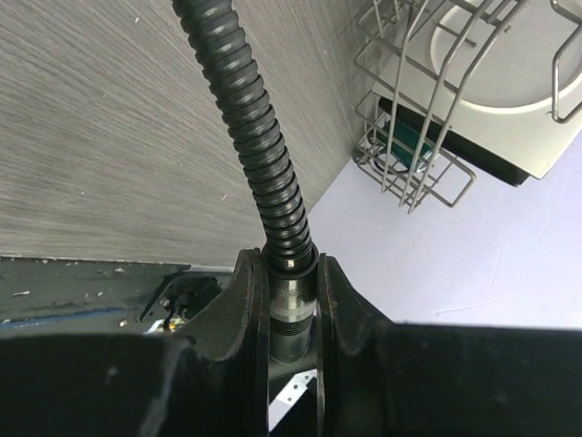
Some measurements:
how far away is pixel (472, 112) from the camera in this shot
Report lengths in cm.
41.3
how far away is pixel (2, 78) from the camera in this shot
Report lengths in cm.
19.9
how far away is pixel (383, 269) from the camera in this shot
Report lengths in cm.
79.2
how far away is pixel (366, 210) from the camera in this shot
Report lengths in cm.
81.0
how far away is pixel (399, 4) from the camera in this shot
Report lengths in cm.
43.1
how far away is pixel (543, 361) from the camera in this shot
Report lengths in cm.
3.2
